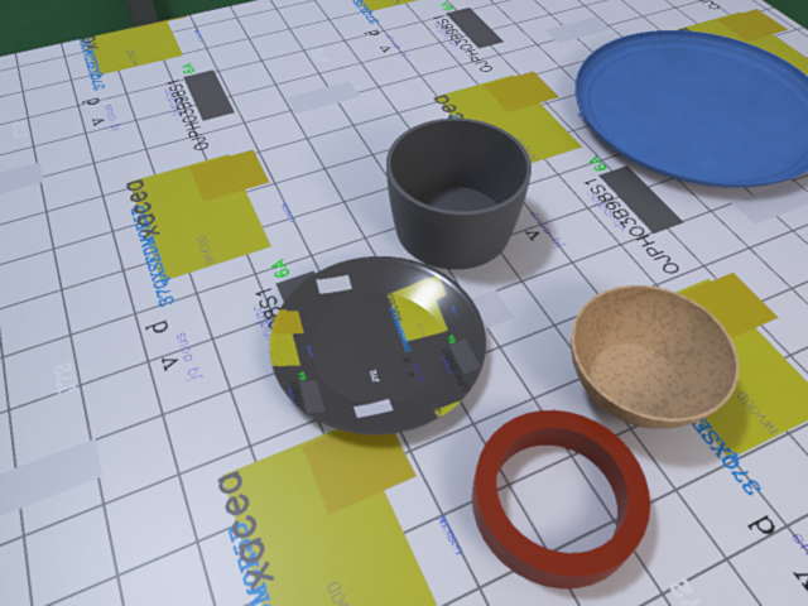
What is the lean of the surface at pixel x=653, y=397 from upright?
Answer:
~90 deg
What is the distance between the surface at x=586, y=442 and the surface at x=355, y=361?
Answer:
~16 cm
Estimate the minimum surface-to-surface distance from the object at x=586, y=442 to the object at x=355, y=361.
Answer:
~3 cm
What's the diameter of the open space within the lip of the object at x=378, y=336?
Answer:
~15 cm
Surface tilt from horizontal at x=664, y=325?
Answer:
~61 deg
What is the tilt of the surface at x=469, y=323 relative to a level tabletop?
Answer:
~24 deg
